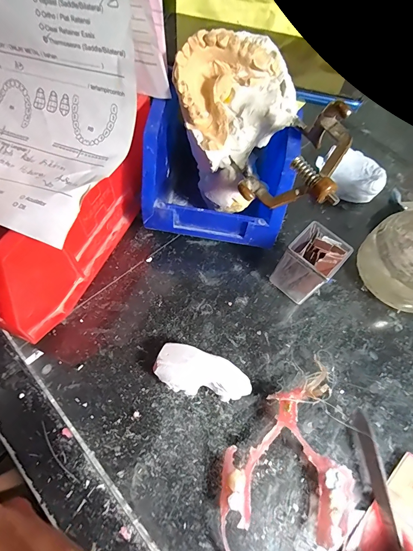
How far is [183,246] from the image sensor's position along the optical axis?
10.16 inches

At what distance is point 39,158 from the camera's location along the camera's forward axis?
0.17 metres

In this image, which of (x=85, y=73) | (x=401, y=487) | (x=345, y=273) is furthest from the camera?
(x=345, y=273)

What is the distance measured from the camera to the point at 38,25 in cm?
15.4

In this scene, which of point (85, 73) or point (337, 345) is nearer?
point (85, 73)

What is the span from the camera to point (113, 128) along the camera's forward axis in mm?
168

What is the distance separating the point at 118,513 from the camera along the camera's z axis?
0.568 ft

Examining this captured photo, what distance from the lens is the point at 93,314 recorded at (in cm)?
22.5

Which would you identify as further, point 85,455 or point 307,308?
point 307,308

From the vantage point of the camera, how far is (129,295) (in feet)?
0.77

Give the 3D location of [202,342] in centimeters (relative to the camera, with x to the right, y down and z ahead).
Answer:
(-0.3, 4.9, 22.3)

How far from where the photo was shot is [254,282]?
0.808ft

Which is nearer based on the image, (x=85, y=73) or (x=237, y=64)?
(x=85, y=73)

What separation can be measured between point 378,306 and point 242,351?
0.394 ft

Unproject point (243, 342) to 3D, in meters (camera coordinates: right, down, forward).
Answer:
(0.027, 0.049, 0.223)

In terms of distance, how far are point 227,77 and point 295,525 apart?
26.9cm

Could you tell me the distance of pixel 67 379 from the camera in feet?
0.66

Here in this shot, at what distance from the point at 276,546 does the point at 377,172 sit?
301 mm

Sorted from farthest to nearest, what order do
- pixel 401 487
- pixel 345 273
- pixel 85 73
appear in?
pixel 345 273, pixel 401 487, pixel 85 73

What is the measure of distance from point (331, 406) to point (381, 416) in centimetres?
3.4

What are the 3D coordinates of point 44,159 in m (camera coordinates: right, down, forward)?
(-0.092, -0.066, 0.173)

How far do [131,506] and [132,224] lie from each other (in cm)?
19.5

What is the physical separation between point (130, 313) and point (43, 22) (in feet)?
0.57
